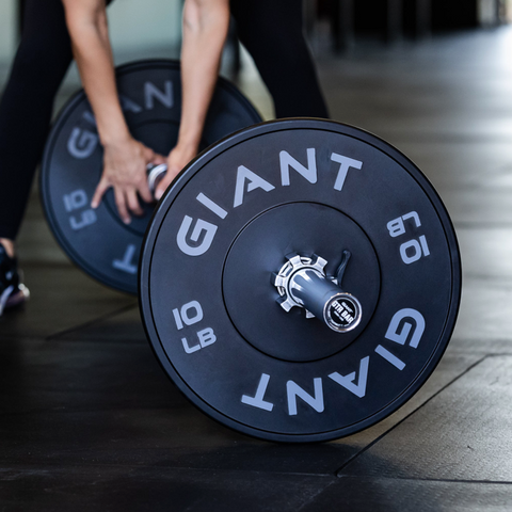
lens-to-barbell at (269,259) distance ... 211 cm.
